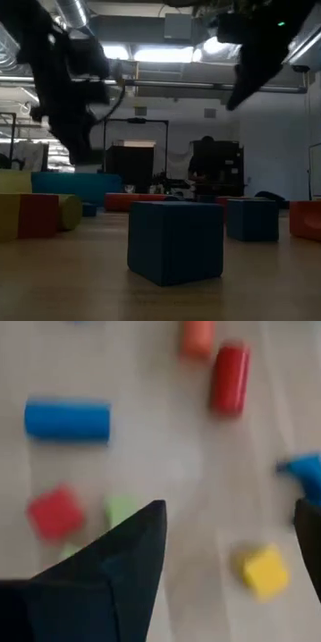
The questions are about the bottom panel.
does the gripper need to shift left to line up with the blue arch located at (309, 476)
No
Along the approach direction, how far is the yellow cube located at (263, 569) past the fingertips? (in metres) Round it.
Roughly 0.11 m
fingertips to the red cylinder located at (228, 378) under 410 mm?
Yes
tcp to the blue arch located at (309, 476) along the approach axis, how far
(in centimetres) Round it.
Roughly 16 cm
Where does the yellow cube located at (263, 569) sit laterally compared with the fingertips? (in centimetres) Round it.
Right 4 cm
